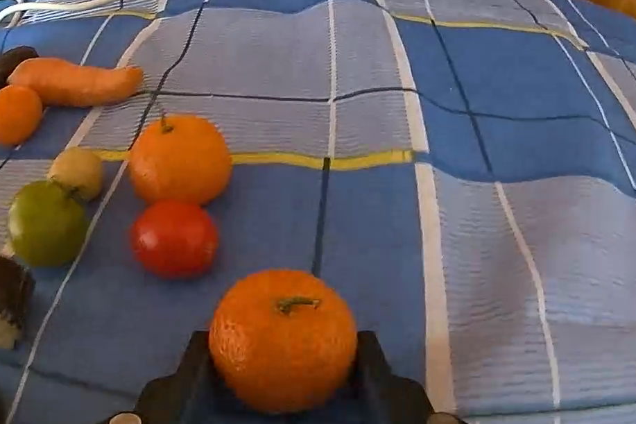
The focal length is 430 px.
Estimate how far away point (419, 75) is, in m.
0.216
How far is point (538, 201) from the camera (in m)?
0.160
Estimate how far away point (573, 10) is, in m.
0.299
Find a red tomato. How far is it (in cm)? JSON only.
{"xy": [175, 239], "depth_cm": 13.6}
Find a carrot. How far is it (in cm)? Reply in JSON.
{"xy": [75, 82], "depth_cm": 21.0}
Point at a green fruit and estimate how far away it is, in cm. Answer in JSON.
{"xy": [46, 222], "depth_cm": 13.8}
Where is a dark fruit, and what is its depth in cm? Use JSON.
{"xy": [9, 66], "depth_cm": 23.4}
